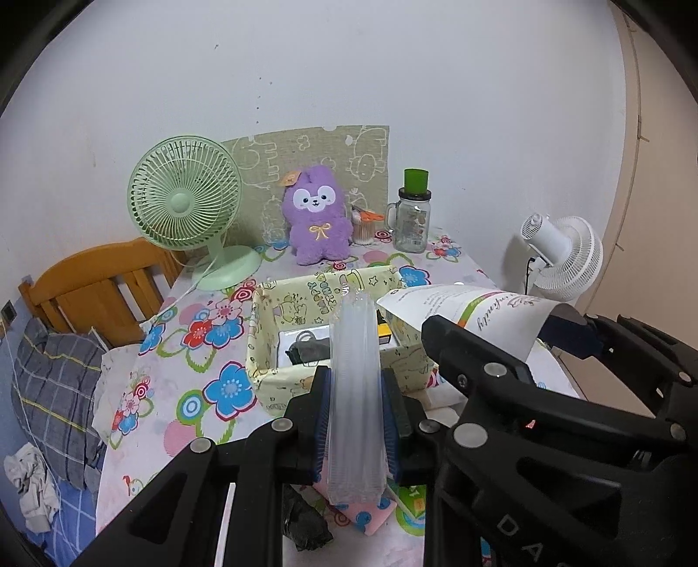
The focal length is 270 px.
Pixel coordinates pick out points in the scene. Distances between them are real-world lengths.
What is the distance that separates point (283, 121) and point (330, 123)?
4.20 inches

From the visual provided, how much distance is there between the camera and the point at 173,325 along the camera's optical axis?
433mm

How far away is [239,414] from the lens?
303 mm

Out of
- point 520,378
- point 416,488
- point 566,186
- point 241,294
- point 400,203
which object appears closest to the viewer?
point 520,378

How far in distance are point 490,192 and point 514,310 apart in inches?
29.91

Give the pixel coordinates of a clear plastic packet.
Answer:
(353, 371)

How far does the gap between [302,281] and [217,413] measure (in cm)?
21.4

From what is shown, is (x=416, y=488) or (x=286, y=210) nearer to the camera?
(x=416, y=488)

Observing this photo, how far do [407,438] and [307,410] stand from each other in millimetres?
36

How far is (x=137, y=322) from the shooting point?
2.340ft

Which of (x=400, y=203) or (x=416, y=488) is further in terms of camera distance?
(x=400, y=203)

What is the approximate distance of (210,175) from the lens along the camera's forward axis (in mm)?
353

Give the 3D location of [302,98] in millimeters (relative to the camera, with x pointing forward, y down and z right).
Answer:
(458, -460, -109)

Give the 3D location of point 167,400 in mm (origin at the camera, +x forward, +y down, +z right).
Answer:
(308, 140, -270)

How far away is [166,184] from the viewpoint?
12.82 inches

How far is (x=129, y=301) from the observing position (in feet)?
2.163

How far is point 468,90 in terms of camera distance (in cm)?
47.4

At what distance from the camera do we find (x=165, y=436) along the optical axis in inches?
10.41
